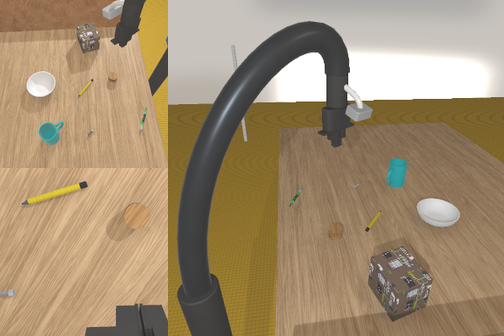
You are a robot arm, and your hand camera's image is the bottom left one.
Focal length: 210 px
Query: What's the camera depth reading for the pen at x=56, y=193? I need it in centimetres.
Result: It's about 37.1cm away.
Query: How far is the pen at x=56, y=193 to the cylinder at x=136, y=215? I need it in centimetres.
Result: approx 14.1cm
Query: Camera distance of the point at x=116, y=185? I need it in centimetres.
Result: The depth is 35.8cm.
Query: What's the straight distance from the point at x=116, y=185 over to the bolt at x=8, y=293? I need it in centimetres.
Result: Somewhere around 28.3cm.
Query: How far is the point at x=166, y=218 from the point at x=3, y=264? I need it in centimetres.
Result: Close to 31.6cm.
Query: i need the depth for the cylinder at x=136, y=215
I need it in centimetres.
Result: Maybe 33.8cm.
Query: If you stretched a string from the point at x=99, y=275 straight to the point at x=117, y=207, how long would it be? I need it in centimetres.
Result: 13.3cm or so.
